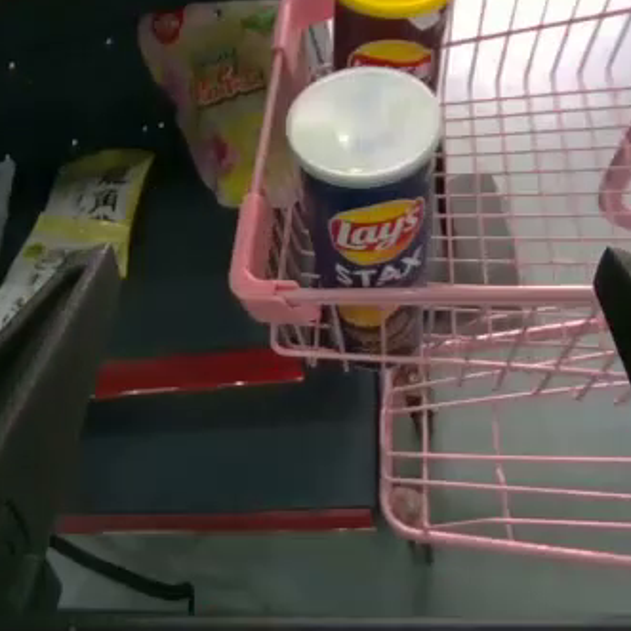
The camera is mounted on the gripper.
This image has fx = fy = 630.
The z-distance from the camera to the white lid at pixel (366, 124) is 27.8 cm.
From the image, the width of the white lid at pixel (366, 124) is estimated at 6.8 cm.
